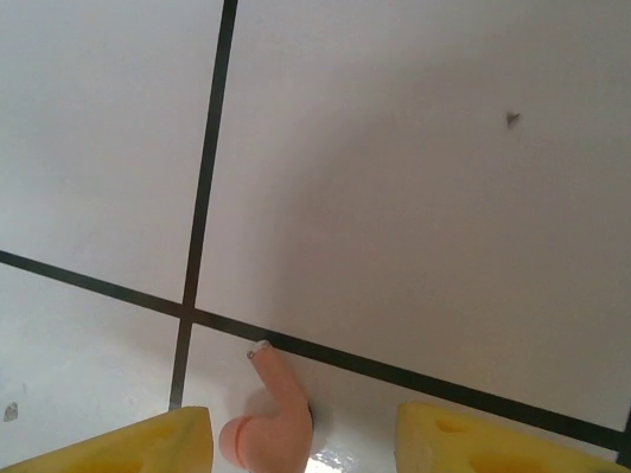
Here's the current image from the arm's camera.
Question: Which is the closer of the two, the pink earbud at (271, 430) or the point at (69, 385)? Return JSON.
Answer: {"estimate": "pink earbud at (271, 430)"}

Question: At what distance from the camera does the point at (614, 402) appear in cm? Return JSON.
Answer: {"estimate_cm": 8.8}

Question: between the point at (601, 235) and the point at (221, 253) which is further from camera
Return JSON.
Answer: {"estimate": "point at (221, 253)"}

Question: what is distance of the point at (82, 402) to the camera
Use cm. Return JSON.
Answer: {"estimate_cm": 13.4}

